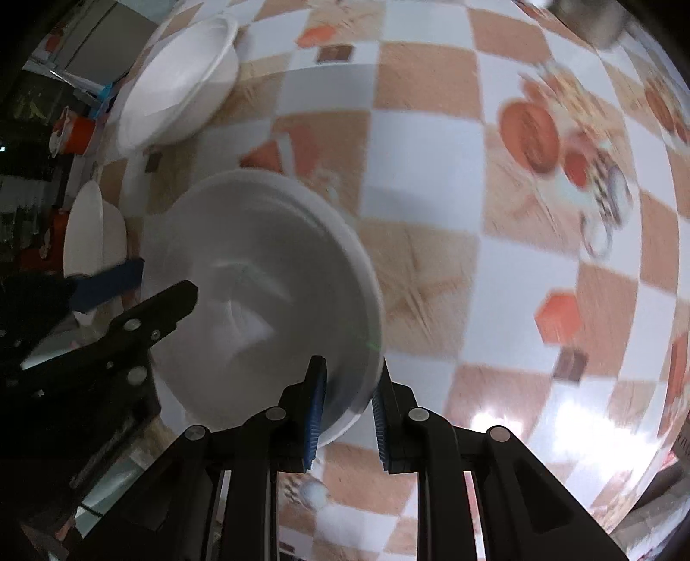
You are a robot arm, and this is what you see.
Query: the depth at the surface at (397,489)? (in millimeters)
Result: 163 millimeters
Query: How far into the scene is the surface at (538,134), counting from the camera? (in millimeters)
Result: 117 millimeters
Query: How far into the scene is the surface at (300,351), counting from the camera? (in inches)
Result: 5.9 inches
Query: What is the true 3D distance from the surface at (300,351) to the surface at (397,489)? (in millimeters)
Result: 135 millimeters
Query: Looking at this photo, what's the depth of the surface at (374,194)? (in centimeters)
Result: 14.9 centimeters
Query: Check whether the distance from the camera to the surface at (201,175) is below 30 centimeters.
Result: yes
